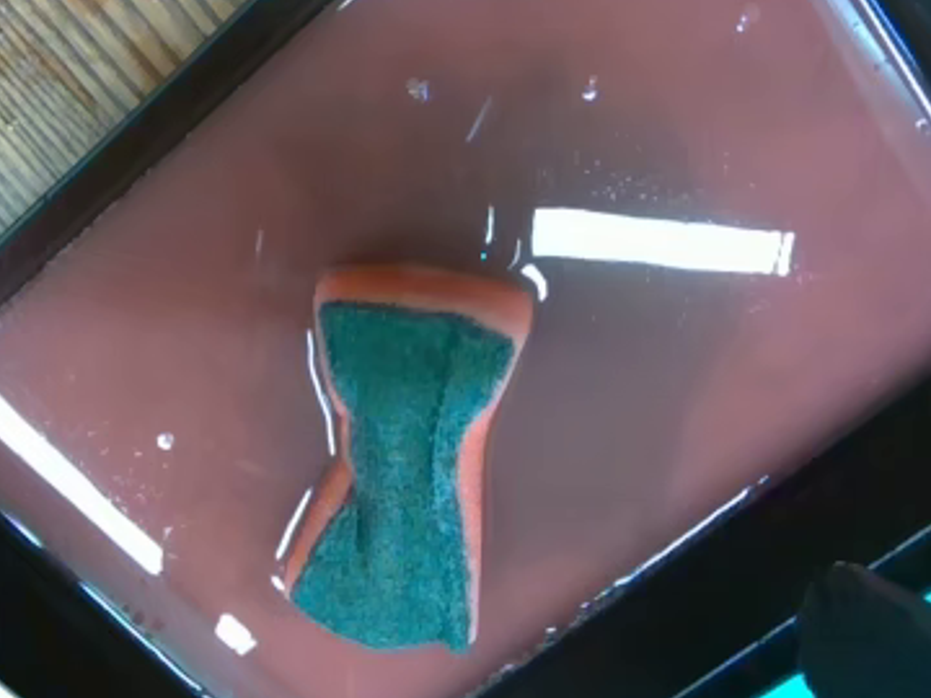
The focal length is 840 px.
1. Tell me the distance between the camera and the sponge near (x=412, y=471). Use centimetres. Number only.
20.1
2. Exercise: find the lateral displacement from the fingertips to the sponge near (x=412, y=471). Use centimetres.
0.3 to the right
